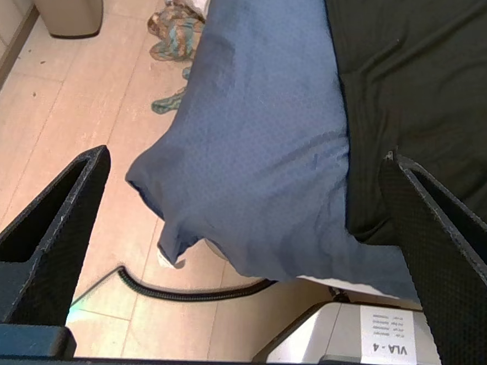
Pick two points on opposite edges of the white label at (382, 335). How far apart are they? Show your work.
Real size ≈ 9.9 cm
Endpoints: (361, 335), (413, 335)
Size in pixels = 413 − 361 = 52 px
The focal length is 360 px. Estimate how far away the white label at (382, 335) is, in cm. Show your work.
Distance from the camera = focal length × real size / size in pixels = 360 × 9.9 / 52 = 68.5 cm
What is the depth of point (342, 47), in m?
0.481
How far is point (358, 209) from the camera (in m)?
0.437
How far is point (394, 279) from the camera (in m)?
0.519
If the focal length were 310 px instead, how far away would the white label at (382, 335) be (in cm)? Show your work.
Distance from the camera = focal length × real size / size in pixels = 310 × 9.9 / 52 = 59.0 cm
